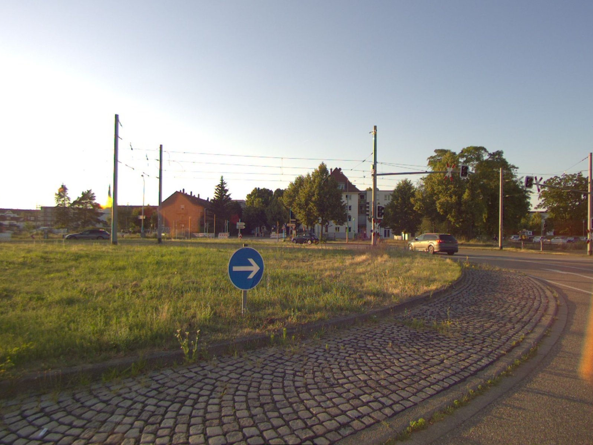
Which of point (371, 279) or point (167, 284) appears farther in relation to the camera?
point (371, 279)

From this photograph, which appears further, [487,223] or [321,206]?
[487,223]

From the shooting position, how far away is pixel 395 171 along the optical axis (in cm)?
2705

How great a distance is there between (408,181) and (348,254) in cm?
4806

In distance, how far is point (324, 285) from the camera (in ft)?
24.5

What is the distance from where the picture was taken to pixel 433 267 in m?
11.8

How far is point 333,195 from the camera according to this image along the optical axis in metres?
57.3

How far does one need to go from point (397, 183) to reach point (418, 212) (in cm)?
604

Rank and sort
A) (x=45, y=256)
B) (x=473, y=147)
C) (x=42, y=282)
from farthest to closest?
(x=473, y=147), (x=45, y=256), (x=42, y=282)

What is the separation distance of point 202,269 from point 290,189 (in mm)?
61656

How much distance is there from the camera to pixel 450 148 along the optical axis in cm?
5528

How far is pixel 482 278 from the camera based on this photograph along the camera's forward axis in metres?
10.5

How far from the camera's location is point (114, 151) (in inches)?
953

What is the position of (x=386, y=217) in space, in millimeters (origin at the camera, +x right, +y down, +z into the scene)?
(13169, -678, 54068)

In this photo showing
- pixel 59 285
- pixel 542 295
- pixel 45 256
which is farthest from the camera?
pixel 45 256

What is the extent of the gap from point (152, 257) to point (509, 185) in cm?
6243

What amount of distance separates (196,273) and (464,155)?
49.4 meters

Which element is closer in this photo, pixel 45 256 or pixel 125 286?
pixel 125 286

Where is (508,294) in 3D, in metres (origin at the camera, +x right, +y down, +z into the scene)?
(4.62, 1.50, 8.06)

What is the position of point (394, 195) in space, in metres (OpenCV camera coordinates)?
(16.00, -4.30, 60.45)

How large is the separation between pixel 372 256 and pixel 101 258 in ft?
34.1

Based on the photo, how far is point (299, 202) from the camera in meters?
58.6

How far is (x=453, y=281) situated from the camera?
9441mm
